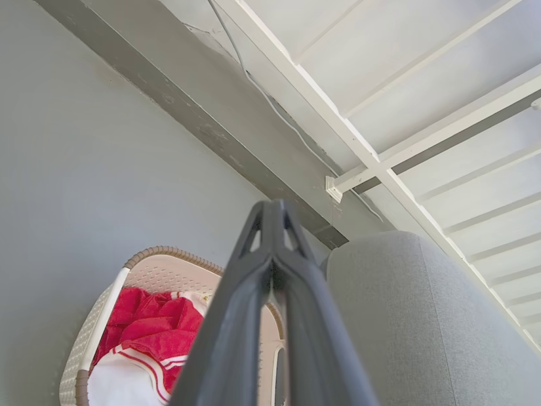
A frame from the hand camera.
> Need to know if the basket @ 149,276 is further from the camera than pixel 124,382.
Yes.
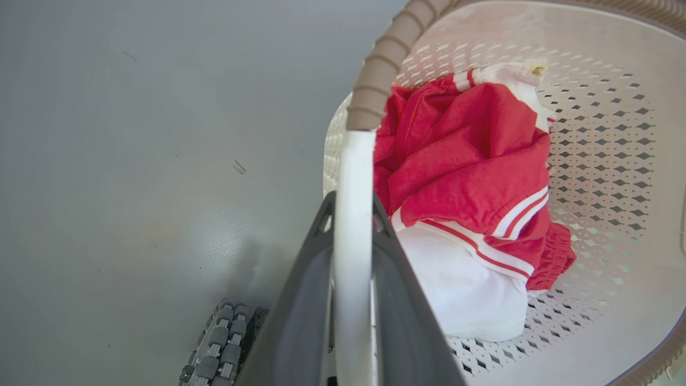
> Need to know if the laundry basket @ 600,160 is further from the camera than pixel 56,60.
No.
